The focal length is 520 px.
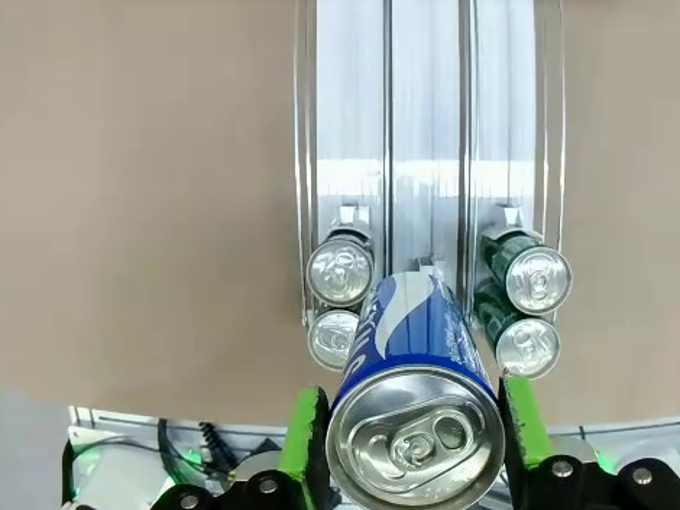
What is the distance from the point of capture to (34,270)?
56.0cm

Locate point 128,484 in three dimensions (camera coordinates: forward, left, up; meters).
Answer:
(0.665, 0.310, -0.327)

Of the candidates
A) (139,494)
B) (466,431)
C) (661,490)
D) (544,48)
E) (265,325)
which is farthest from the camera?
(139,494)

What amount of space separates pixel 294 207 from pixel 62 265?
287mm

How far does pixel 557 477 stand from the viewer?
0.09 m

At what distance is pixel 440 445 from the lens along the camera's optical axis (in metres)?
0.13

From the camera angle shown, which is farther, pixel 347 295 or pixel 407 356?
pixel 347 295

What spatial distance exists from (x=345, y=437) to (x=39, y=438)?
6.613 ft

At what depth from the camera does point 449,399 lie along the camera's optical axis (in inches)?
5.03

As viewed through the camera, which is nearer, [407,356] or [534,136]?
[407,356]

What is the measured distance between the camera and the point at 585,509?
0.299 feet

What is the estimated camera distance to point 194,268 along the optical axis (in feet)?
1.77

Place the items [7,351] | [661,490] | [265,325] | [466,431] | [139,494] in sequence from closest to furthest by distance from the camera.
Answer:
[661,490] → [466,431] → [265,325] → [7,351] → [139,494]

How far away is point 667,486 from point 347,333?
0.33m

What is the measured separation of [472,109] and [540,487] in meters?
0.44

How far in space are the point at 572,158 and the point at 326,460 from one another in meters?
0.45

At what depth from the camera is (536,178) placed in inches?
19.17

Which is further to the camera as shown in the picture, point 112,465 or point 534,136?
point 112,465

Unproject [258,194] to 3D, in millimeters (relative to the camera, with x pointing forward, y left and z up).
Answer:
(518, 82, 61)

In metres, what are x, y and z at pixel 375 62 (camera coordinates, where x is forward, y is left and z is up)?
(0.477, -0.032, 0.184)

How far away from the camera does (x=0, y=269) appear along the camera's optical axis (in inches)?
22.28

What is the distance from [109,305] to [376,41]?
1.326 feet

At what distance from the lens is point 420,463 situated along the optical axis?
12.7 cm
